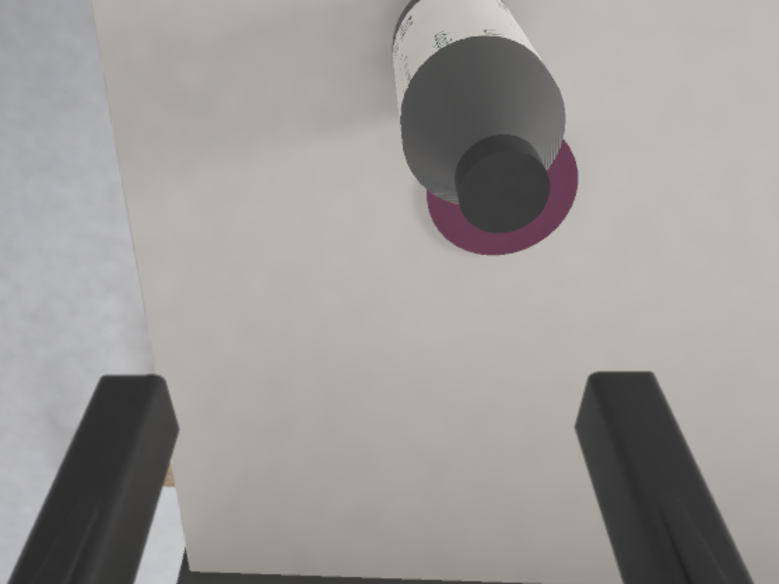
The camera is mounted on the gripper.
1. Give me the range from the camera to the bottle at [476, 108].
around 9.1 in
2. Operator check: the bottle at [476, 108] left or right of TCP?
right
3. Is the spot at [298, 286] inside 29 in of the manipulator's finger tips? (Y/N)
Y
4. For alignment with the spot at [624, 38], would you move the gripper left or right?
right
